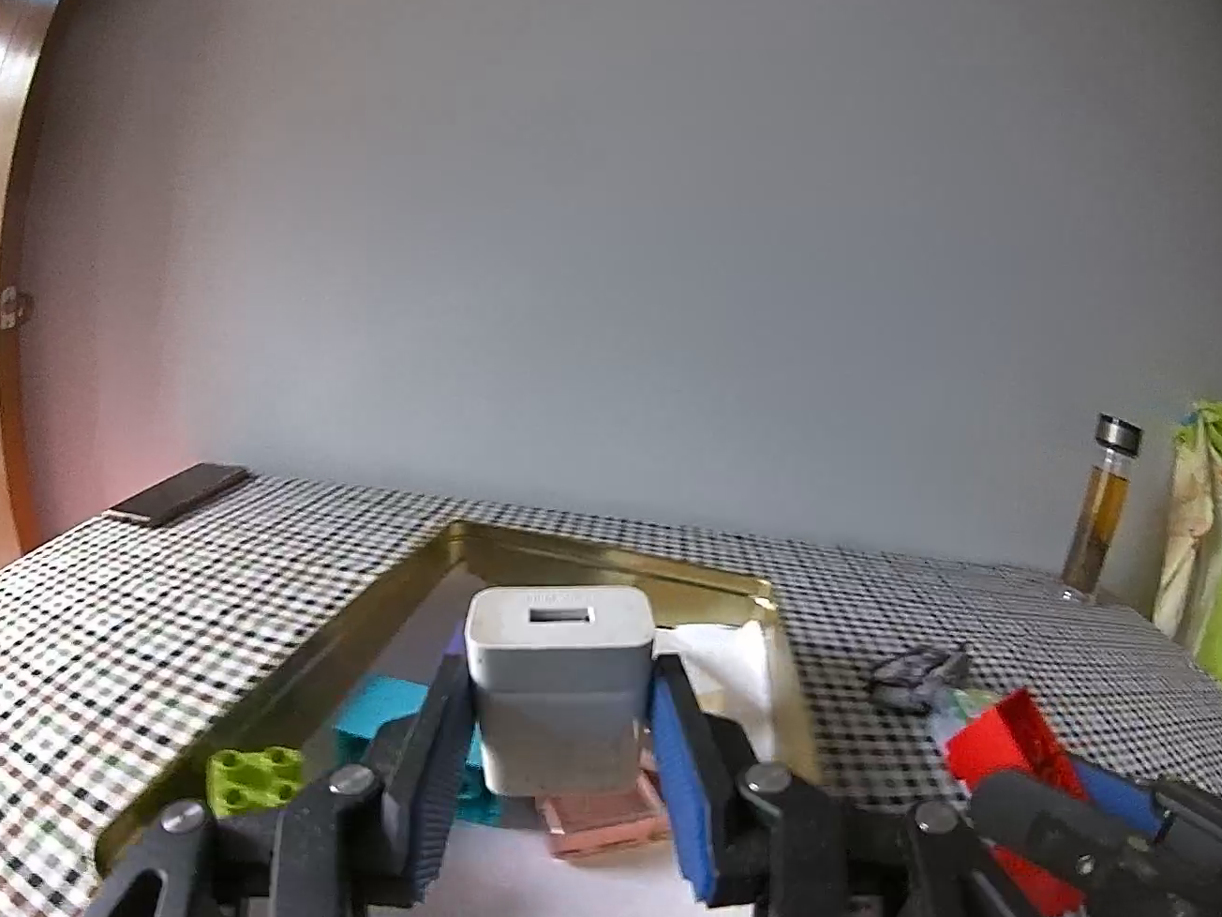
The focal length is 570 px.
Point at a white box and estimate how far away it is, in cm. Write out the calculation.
Position in the image: (558, 661)
Edges: (475, 692), (648, 689)
Size in pixels = sqrt((648 - 475)^2 + (692 - 689)^2) = 173 px
True size: about 3.4 cm
Distance = focal length * true size / size in pixels = 570 * 3.4 / 173 = 11.2 cm
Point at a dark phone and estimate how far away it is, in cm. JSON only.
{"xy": [199, 483], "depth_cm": 48.1}
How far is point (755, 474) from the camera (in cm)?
53.6
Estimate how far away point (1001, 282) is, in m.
0.44
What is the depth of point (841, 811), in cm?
6.8
